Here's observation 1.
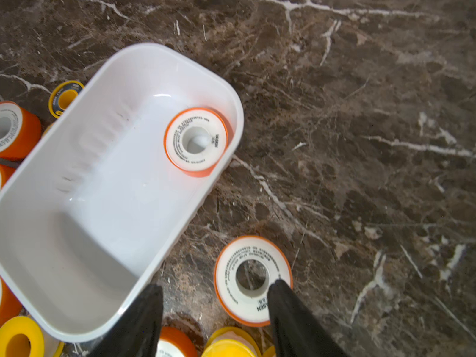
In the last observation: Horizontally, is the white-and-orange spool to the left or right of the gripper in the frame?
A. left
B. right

A.

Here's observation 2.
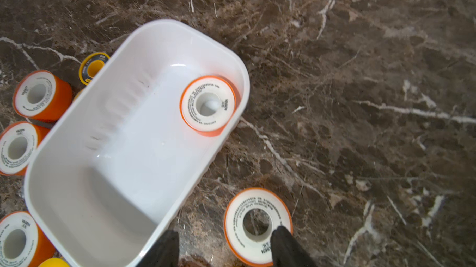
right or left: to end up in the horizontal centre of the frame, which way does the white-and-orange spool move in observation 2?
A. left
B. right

B.

